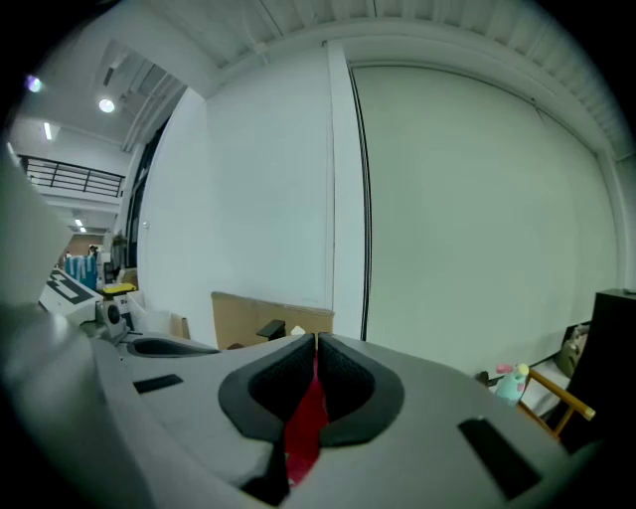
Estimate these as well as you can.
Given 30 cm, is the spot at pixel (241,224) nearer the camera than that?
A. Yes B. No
B
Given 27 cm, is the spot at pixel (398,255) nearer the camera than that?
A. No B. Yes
A
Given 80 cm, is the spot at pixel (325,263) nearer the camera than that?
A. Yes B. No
A
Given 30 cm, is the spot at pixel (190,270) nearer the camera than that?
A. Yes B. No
B
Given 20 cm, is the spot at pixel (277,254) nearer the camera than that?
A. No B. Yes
A
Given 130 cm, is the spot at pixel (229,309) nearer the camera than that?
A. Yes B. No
A
